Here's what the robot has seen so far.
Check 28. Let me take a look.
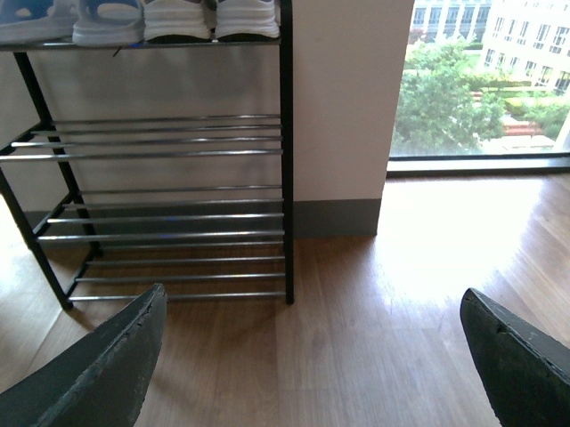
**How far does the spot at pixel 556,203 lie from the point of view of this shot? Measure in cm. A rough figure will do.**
Approx. 113 cm

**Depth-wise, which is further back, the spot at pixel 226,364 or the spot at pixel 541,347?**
The spot at pixel 226,364

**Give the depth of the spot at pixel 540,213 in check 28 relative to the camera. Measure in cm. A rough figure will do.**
Approx. 108 cm

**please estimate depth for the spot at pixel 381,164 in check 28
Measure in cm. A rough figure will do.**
Approx. 84 cm

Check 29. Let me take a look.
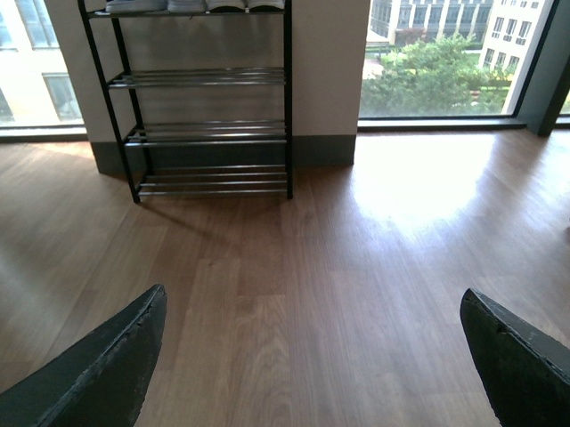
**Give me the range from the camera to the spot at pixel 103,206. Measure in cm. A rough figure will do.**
Approx. 109 cm

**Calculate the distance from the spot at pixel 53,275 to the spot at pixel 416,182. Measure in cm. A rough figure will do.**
Approx. 110 cm

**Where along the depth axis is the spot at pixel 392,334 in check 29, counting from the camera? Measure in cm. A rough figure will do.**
Approx. 70 cm

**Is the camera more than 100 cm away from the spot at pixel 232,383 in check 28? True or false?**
False

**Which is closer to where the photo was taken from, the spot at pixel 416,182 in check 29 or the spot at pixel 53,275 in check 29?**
The spot at pixel 53,275 in check 29

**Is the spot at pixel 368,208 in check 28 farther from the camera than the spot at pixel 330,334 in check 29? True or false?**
True

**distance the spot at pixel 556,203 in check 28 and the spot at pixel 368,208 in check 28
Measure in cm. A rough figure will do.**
Approx. 68 cm

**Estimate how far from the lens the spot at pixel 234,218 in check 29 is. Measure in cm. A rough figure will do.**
Approx. 104 cm

